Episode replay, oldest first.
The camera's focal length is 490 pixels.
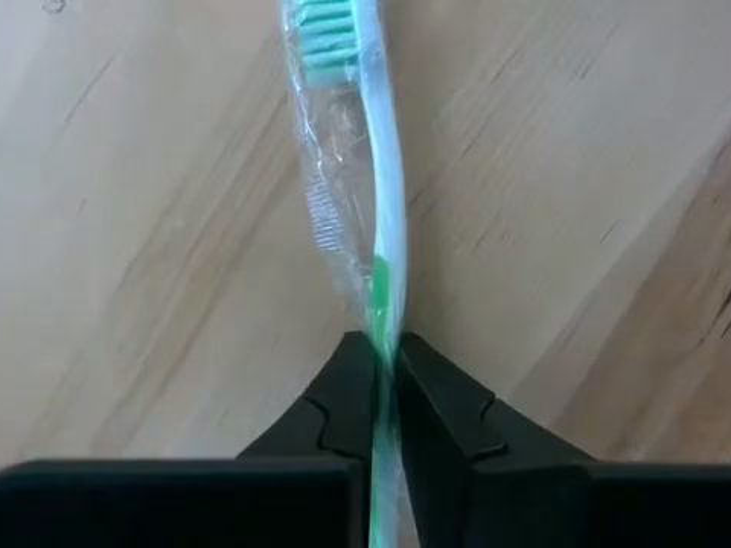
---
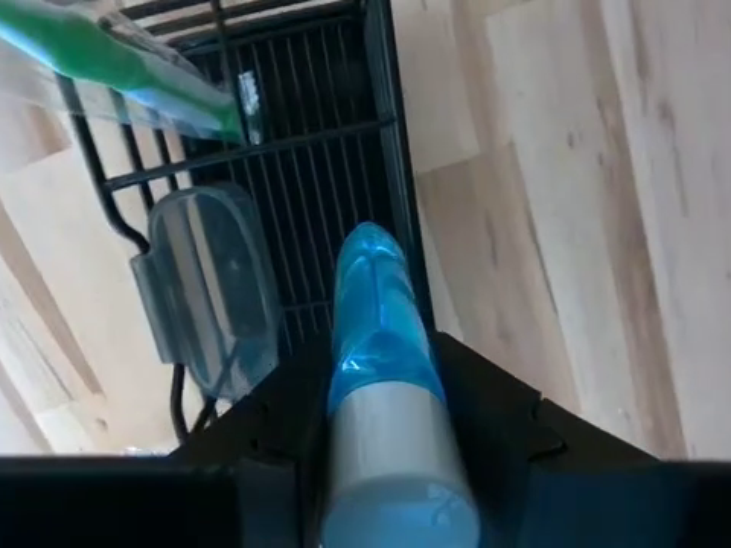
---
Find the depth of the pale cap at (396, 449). About 68 millimeters.
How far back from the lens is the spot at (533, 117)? About 205 millimeters.
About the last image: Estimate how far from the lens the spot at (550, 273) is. About 224 millimeters.
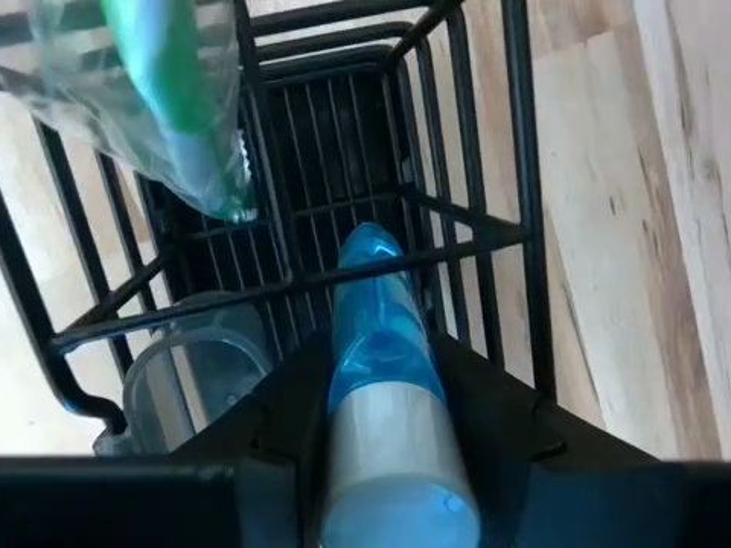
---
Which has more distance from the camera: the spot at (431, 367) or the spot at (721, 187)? The spot at (721, 187).
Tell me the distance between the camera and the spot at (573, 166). About 175 millimeters.
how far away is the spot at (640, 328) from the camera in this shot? About 192 millimeters.
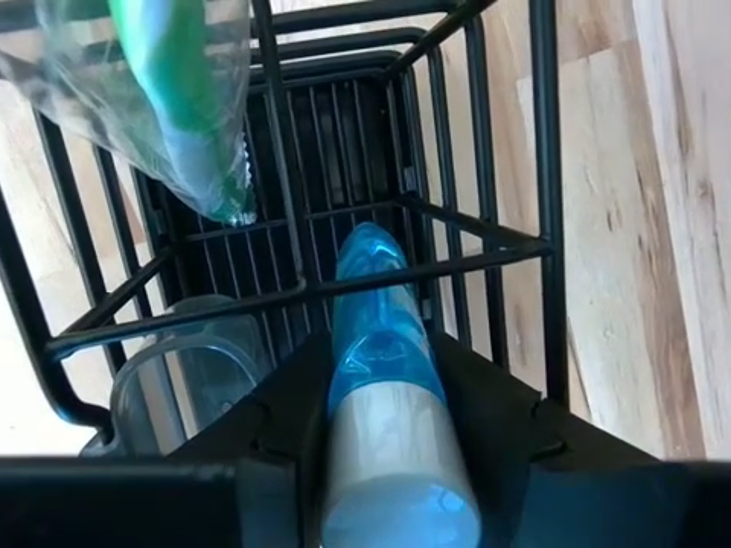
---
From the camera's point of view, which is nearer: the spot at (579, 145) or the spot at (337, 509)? The spot at (337, 509).
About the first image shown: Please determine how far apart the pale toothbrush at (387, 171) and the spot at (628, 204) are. About 44 millimeters.
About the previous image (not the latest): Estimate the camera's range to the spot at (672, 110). About 174 millimeters.
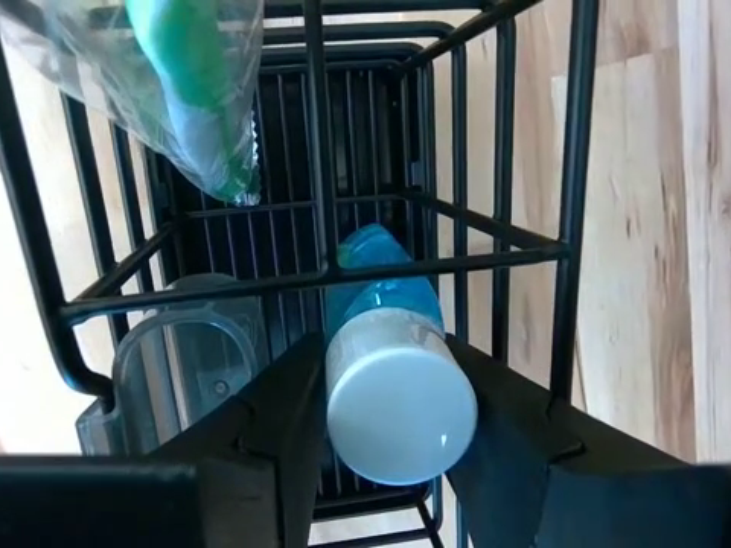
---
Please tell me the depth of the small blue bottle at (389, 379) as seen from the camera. About 72 millimeters.
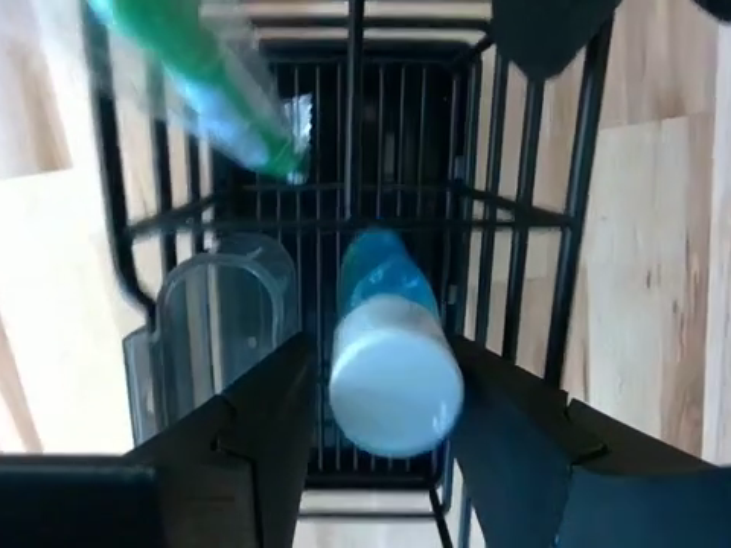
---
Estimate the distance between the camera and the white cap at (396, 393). About 78 millimeters.
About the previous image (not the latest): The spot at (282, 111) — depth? About 153 millimeters.
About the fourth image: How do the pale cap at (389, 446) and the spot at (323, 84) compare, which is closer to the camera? The pale cap at (389, 446).
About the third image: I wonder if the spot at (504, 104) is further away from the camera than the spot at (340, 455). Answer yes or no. Yes.
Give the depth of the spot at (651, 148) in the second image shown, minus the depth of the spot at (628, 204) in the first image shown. 116 millimeters.
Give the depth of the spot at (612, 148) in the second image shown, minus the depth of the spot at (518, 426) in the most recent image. 137 millimeters.
